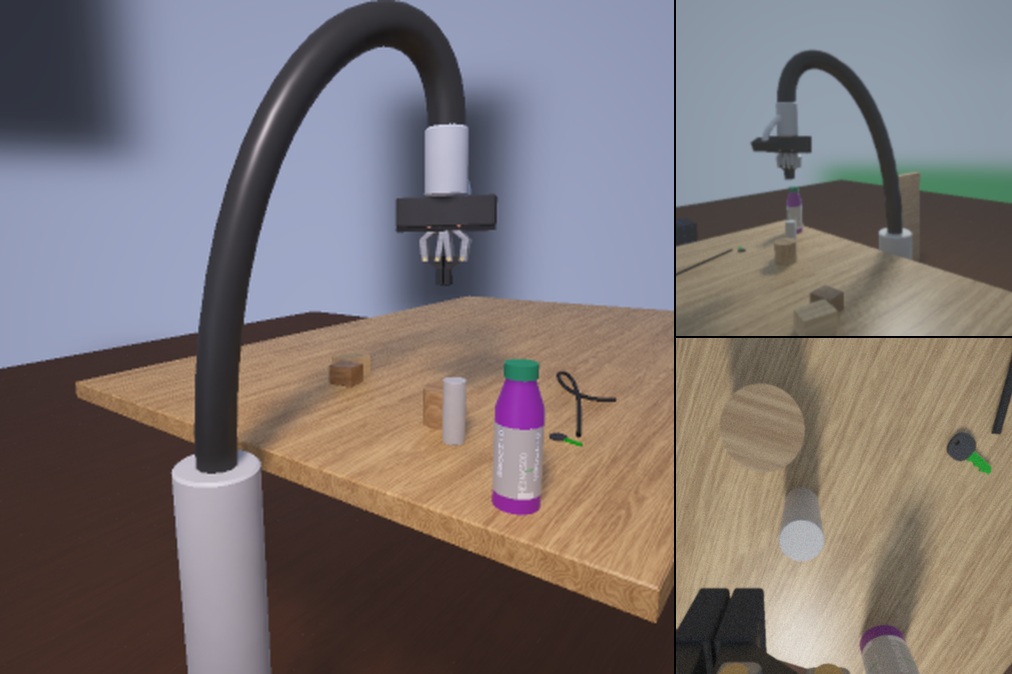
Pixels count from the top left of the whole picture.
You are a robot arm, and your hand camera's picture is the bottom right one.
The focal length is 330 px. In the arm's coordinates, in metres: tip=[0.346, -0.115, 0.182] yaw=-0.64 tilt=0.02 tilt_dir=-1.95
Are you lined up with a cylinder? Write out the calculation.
Cylinder: pixel (801, 526)
Where the gripper would land: (779, 475)
Offset right in the image ≈ 0.017 m
Offset up in the image ≈ -0.013 m
Image right, in the arm's axes = (cos(yaw), sin(yaw)) = (cos(-0.64), sin(-0.64)) = (0.802, -0.597)
Image up, in the arm's axes = (-sin(yaw), cos(yaw)) = (0.597, 0.802)
Move = offset right · image right + offset up · image up = 0.017 · (0.802, -0.597) + (-0.013) · (0.597, 0.802) = (0.006, -0.021) m
Target = tip + move = (0.346, -0.115) + (0.006, -0.021) = (0.352, -0.136) m
Length of the move = √(0.006² + (-0.021)²) = 0.022 m
Lined up (within 0.02 m)? 0.022 ≥ 0.02, so no
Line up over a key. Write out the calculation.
Key: pixel (967, 451)
Where the gripper would land: (779, 475)
Offset right in the image ≈ 0.141 m
Offset up in the image ≈ 0.019 m
Image right, in the arm's axes = (cos(yaw), sin(yaw)) = (cos(-0.64), sin(-0.64)) = (0.802, -0.597)
Image up, in the arm's axes = (-sin(yaw), cos(yaw)) = (0.597, 0.802)
Move = offset right · image right + offset up · image up = 0.141 · (0.802, -0.597) + 0.019 · (0.597, 0.802) = (0.124, -0.069) m
Target = tip + move = (0.346, -0.115) + (0.124, -0.069) = (0.470, -0.184) m
Length of the move = √(0.124² + (-0.069)²) = 0.142 m
Lined up to begin with (within 0.02 m)? 0.142 ≥ 0.02, so no
